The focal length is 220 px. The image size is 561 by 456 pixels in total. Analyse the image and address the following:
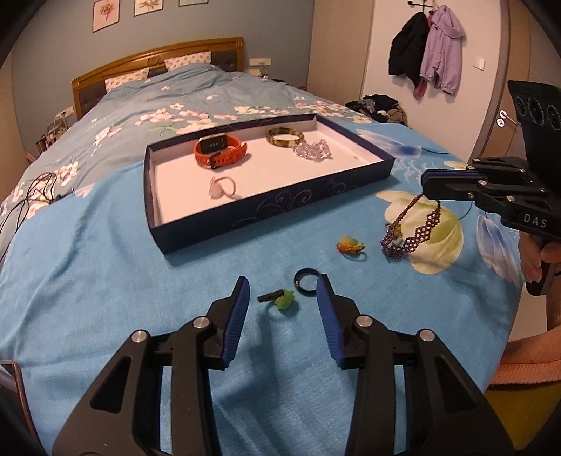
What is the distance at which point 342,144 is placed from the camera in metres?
0.334

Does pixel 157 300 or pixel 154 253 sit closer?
pixel 157 300

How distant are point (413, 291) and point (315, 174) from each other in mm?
176

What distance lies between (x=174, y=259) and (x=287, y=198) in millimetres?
114

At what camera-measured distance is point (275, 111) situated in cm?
75.2

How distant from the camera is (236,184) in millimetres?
236

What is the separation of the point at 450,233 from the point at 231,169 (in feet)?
0.927

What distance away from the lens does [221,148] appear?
0.954 ft

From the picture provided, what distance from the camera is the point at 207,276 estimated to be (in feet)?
0.506

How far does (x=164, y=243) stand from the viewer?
156 millimetres

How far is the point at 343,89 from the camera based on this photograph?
1.854 metres

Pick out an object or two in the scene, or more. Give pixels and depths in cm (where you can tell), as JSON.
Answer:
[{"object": "purple beaded necklace", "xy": [412, 228]}, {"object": "clear bead bracelet", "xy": [314, 150]}, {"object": "blue floral bedspread", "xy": [105, 281], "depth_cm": 13.4}, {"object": "tortoiseshell bangle", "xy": [284, 137]}, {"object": "green ring", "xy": [282, 300]}, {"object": "dark blue tray", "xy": [273, 211], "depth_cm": 19.9}]

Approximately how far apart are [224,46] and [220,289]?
2328 mm

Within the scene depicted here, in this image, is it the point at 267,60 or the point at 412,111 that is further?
the point at 267,60

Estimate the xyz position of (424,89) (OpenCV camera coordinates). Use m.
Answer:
(1.065, -1.032, 1.123)

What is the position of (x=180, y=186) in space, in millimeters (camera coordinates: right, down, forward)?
(-120, -46, 230)

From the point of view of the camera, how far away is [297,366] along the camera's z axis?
11.2 centimetres

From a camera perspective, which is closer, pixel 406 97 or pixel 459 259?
pixel 459 259
